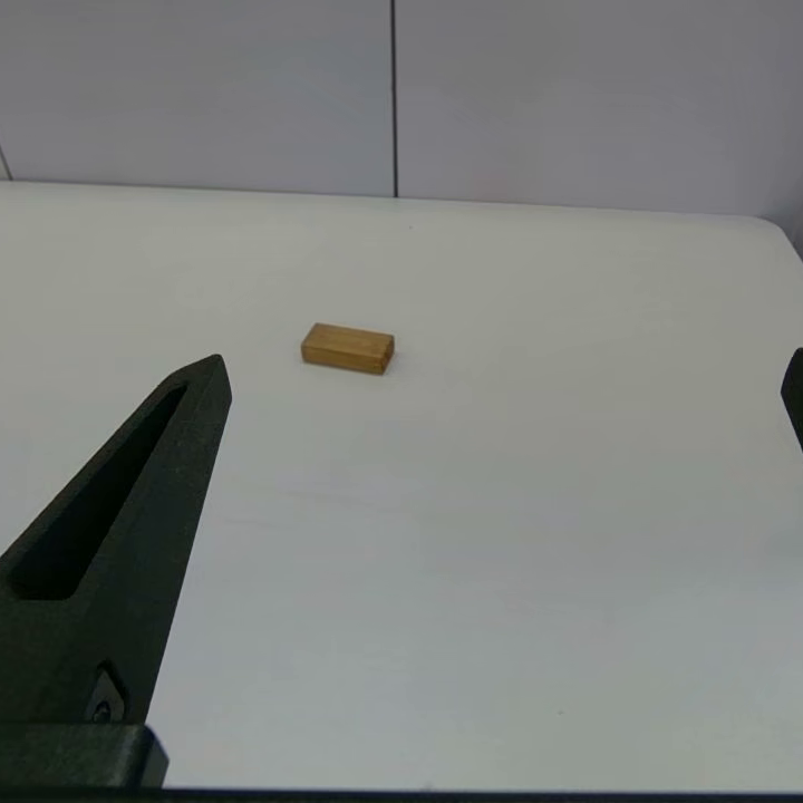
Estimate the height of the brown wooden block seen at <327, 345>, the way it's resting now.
Around 0.6 in

